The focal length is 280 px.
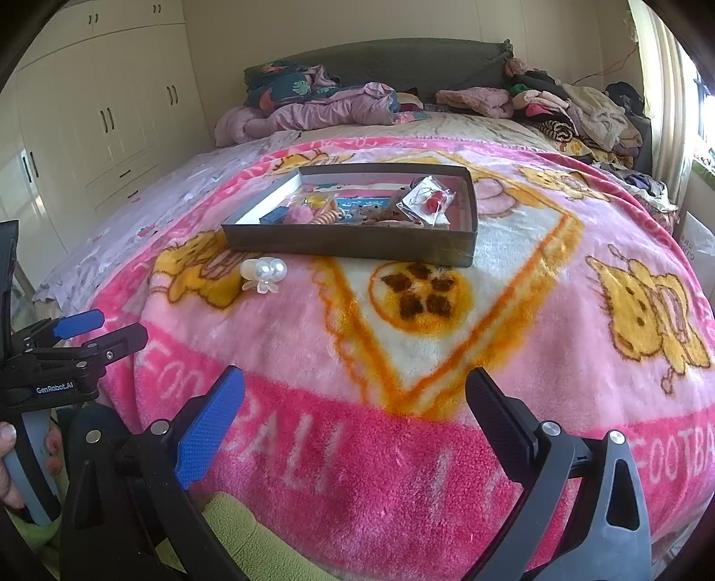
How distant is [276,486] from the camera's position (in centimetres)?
14.1

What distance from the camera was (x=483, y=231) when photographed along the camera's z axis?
11.85 inches

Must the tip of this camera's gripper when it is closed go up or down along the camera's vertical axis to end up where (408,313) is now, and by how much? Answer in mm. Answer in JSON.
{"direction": "up", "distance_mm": 21}

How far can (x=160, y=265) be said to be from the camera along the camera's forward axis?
31.4 cm

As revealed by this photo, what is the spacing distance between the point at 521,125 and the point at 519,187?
127.0 centimetres

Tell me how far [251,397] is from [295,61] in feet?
8.06

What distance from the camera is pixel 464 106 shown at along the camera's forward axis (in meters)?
1.28

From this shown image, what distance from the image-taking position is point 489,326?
7.90 inches

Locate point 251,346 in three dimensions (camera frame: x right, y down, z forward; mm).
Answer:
(-89, 45, 221)

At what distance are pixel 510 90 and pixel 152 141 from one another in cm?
284.9

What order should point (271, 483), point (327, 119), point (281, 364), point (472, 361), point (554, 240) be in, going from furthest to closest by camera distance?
point (327, 119), point (554, 240), point (281, 364), point (472, 361), point (271, 483)

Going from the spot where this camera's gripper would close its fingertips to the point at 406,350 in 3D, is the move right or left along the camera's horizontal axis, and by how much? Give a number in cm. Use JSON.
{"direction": "right", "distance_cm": 3.8}

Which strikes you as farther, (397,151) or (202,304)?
(397,151)

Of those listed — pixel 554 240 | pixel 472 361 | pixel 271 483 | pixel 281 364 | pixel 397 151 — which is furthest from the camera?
pixel 397 151

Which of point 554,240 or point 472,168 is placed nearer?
point 554,240

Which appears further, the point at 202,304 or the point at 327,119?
the point at 327,119

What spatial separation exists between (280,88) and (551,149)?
1360mm

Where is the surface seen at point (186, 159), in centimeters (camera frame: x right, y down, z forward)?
(-168.0, -134.6, 211.3)

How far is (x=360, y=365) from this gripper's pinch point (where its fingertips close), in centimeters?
7.0

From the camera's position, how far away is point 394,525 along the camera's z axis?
0.12 m

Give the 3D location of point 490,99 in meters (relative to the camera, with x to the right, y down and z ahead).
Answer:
(0.797, -1.143, 1.164)

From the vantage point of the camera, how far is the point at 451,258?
25.2 cm

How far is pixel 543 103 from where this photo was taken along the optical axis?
0.99 metres

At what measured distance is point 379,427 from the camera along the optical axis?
0.16 meters

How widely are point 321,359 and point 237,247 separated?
21.1cm

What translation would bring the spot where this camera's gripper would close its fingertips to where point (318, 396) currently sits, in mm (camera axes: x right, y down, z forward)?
(-27, 35, 54)

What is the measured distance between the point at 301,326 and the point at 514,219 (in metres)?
0.30
